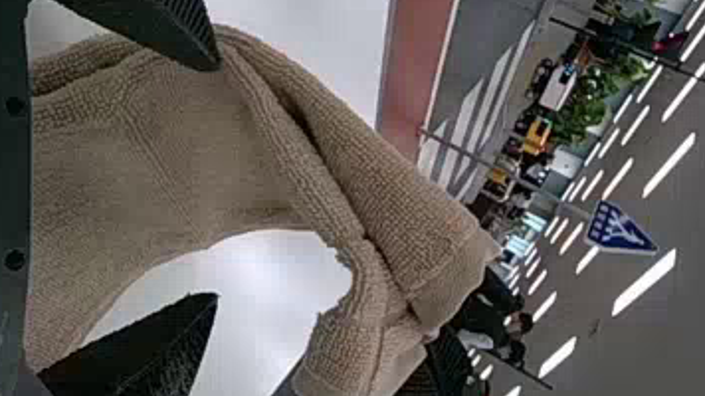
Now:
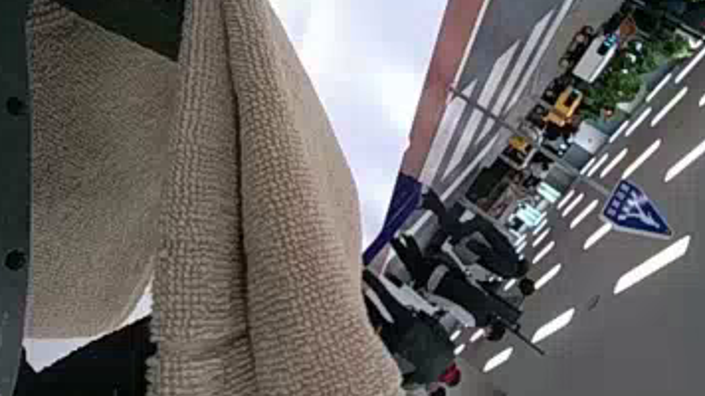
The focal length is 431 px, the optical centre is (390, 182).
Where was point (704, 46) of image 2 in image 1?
[657, 66]
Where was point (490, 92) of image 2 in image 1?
[462, 130]
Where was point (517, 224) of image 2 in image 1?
[508, 257]
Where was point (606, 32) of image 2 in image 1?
[566, 62]
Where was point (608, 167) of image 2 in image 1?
[588, 190]
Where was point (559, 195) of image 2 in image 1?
[545, 222]
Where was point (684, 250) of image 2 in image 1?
[672, 264]
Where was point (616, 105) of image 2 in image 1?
[586, 130]
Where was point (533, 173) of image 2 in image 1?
[516, 204]
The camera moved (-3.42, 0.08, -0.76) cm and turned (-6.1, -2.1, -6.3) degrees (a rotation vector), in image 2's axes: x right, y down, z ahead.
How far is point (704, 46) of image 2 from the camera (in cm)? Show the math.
Same point in image 1: (657, 66)
Lens distortion: small
Without the rotation = (657, 66) rotated by (6.1, 2.1, 6.3) degrees = (703, 45)
Parallax in x = 703 - 704 = -1 px, too small to triangulate
Estimated depth ≈ 655.8 cm
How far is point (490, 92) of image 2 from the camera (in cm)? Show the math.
Same point in image 1: (462, 130)
Lens distortion: small
Without the rotation = (462, 130) rotated by (6.1, 2.1, 6.3) degrees = (488, 92)
Parallax in x = 488 - 490 = -2 px, too small to triangulate
Estimated depth ≈ 468.4 cm
